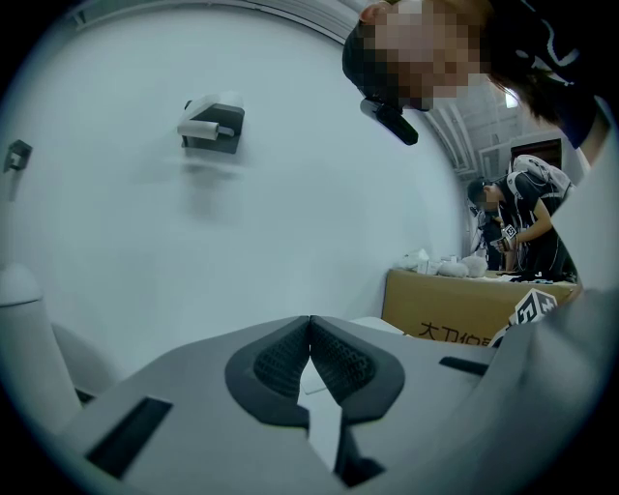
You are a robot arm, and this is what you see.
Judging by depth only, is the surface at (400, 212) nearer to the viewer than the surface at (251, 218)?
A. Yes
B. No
B
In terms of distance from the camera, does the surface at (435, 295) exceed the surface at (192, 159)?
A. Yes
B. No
A
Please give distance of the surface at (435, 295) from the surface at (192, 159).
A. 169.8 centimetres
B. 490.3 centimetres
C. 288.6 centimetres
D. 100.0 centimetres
D
